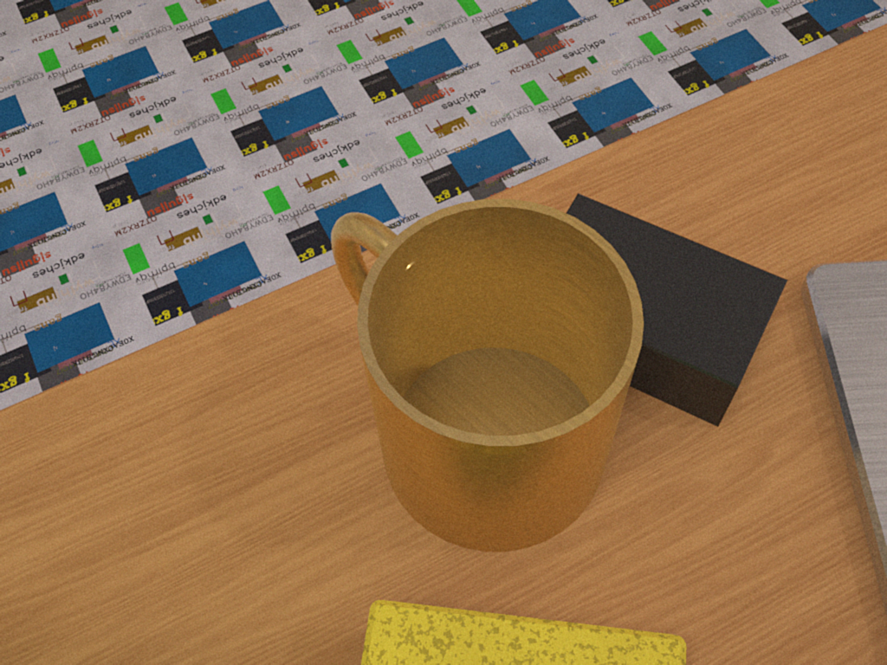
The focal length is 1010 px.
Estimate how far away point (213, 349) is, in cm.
39.5
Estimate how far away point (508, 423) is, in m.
0.37
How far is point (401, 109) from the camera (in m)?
1.27
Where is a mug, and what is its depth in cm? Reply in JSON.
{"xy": [493, 364], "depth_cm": 38.4}
